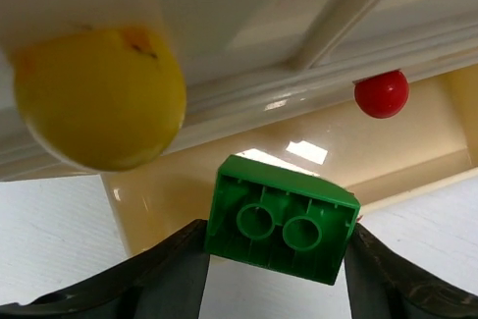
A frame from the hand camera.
(1) Would denying that the red knob at (382,95) is to the right of the yellow knob at (101,93) be a mistake?
Solution: Yes
(2) If the camera were level and pointing due south, would the red knob at (382,95) be toward the east or west?
Solution: West
(3) Considering only the red knob at (382,95) and the yellow knob at (101,93), is the yellow knob at (101,93) in the background or the foreground?
Solution: The foreground
(4) Is the part of the drawer at (474,120) lost if only the right half of the frame is kept?
Solution: No
